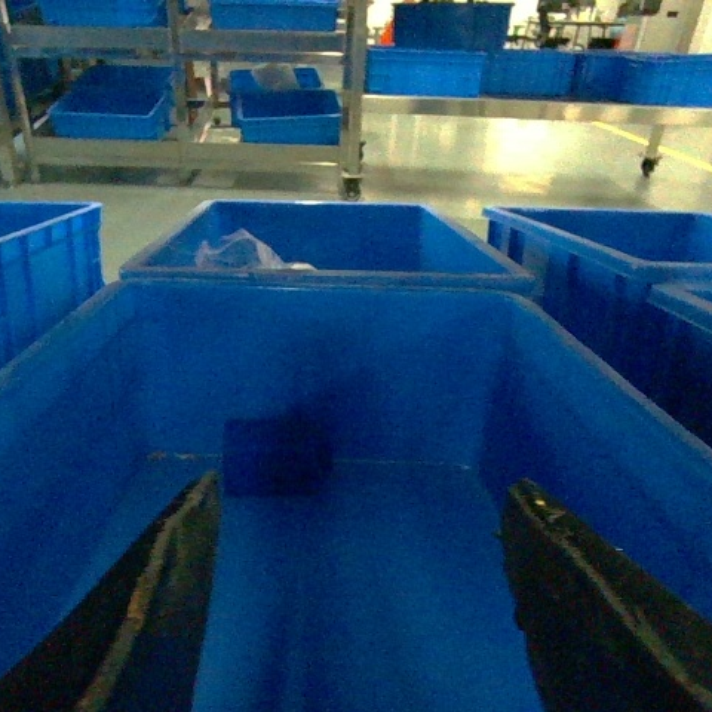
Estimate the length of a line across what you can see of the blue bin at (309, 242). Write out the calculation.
Real size ≈ 33.5 cm
Endpoints: (163, 237), (492, 249)
Size in pixels = √((492 − 163)² + (249 − 237)²) = 329 px
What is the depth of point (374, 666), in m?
0.33
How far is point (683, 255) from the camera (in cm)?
91.8
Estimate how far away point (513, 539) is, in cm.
9.4
